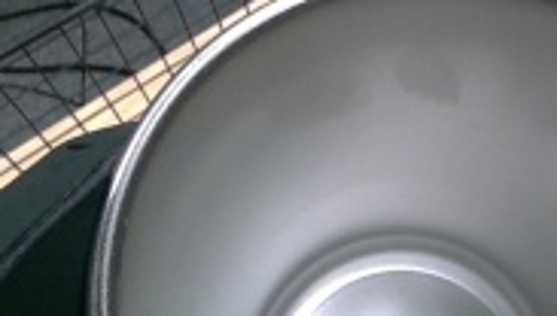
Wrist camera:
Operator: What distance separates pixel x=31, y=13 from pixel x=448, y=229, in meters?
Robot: roughly 1.44 meters
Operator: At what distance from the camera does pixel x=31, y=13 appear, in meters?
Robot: roughly 1.43 meters
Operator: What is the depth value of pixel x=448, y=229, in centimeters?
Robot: roughly 11 centimeters
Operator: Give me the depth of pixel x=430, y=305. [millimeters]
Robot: roughly 112 millimeters
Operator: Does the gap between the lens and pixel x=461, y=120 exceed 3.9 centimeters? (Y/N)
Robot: Y
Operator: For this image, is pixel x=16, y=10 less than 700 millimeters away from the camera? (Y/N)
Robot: N
